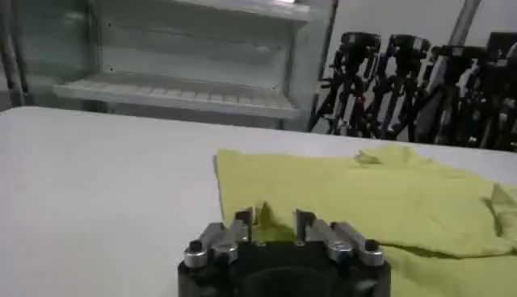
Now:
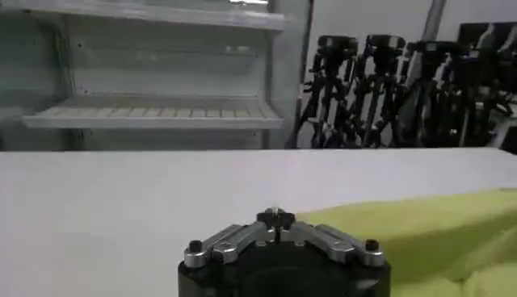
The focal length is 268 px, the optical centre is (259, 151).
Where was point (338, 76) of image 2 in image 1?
[358, 73]
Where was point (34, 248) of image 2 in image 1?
[61, 183]
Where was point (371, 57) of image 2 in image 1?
[393, 58]
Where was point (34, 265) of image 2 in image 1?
[61, 196]
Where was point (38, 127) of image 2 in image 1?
[65, 96]
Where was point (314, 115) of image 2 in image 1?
[330, 112]
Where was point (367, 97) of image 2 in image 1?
[385, 97]
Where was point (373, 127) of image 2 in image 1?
[389, 129]
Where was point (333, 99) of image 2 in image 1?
[351, 96]
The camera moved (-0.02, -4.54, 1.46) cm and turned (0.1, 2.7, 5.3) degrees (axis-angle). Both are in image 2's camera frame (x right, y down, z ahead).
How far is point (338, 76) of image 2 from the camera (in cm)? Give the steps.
Same point in image 1: (358, 73)
Lens distortion: small
Corrected for the turn = (358, 73) rotated by (-0.1, -2.7, -5.3) degrees = (336, 67)
Disparity in y = 67 - 76 = -9 px, too small to triangulate
Depth ~ 112.2 cm
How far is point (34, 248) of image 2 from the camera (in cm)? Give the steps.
Same point in image 1: (61, 183)
Lens distortion: small
Corrected for the turn = (61, 183) rotated by (-0.1, -2.7, -5.3) degrees = (45, 204)
Disparity in y = 204 - 248 = -44 px
Pixels from centre = 204 - 151 = 53 px
Depth = (focal length * move down - pixels from centre * move ahead) / disparity = (268 * (-4.54) - 53 * 1.46) / (-44) = (-1216.72 - 77.38) / (-44) = -1294.1 / (-44) = 29.4 cm
